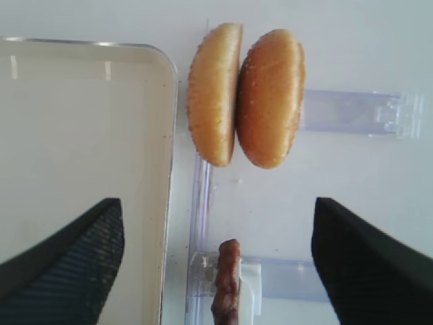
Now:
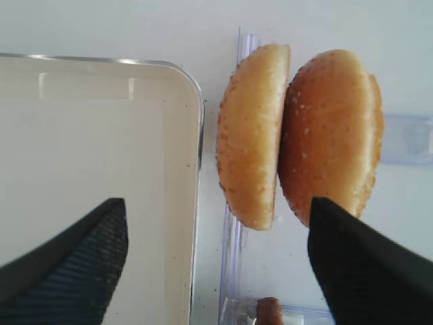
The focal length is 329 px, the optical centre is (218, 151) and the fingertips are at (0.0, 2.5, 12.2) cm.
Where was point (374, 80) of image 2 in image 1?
[300, 46]
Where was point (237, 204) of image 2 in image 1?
[200, 138]
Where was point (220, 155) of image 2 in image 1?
[188, 100]
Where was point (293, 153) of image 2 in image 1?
[244, 104]
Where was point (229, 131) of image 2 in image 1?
[196, 80]
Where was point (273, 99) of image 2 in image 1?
[227, 54]
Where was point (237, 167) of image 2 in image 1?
[200, 106]
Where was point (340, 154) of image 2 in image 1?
[275, 96]
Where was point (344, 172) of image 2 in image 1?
[278, 110]
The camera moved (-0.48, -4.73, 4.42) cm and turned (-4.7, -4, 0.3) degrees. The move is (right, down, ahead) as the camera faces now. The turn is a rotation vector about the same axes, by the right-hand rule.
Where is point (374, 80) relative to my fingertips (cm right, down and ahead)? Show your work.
Same point in image 1: (300, 46)
Lens distortion: small
With the camera's turn undone = (300, 46) rotated by (4.7, 4, -0.3) degrees = (327, 12)
Shift in y = 12 - 80 = -68 px
Pixels from centre = 12 - 151 = -139 px
Depth = (focal length * move down - pixels from centre * move ahead) / shift = (329 * (-4.73) - (-139) * 4.42) / (-68) = (-1556.17 - (-614.38)) / (-68) = -941.79 / (-68) = 13.8 cm
Right of the camera = (x - centre x) * depth / focal length = (374 - 218) * 13.8 / 329 = 6.5 cm
Down from the camera = (y - centre y) * depth / focal length = (80 - 151) * 13.8 / 329 = -3.0 cm
Offset = (right, down, depth) - fingertips = (6.5, -3.0, 13.8) - (0.0, 2.5, 12.2) = (6.5, -5.5, 1.6) cm
If I closed now, would that point be between the fingertips? no
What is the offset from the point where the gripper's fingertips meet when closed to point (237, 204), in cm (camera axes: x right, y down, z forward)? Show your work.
Same point in image 1: (200, 138)
Lens distortion: small
With the camera's turn undone = (200, 138) rotated by (4.7, 4, -0.3) degrees = (223, 111)
Shift in y = 111 - 204 = -93 px
Pixels from centre = 111 - 151 = -40 px
Depth = (focal length * move down - pixels from centre * move ahead) / shift = (329 * (-4.73) - (-40) * 4.42) / (-93) = (-1556.17 - (-176.8)) / (-93) = -1379.37 / (-93) = 14.8 cm
Right of the camera = (x - centre x) * depth / focal length = (237 - 218) * 14.8 / 329 = 0.9 cm
Down from the camera = (y - centre y) * depth / focal length = (204 - 151) * 14.8 / 329 = 2.4 cm
Offset = (right, down, depth) - fingertips = (0.9, 2.4, 14.8) - (0.0, 2.5, 12.2) = (0.9, -0.1, 2.6) cm
If I closed now, would that point be between the fingertips? no
